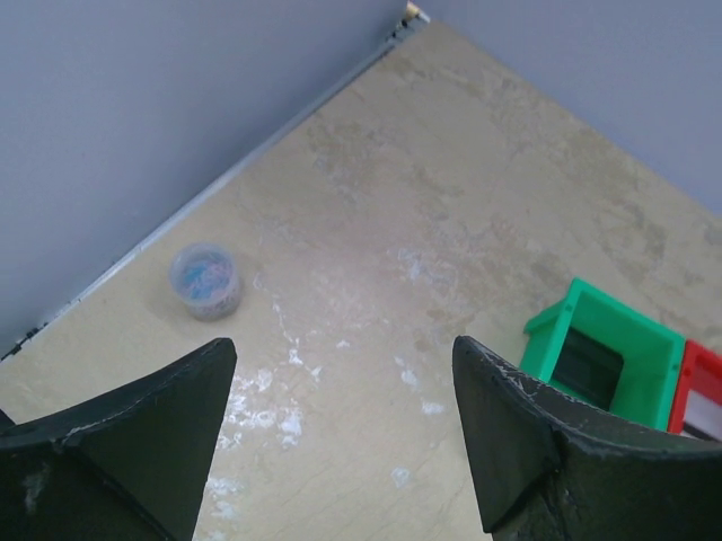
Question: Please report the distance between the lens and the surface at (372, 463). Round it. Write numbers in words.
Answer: Forty centimetres.

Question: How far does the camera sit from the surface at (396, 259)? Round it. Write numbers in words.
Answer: Forty-eight centimetres.

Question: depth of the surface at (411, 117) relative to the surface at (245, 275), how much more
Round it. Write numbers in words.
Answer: Eleven centimetres.

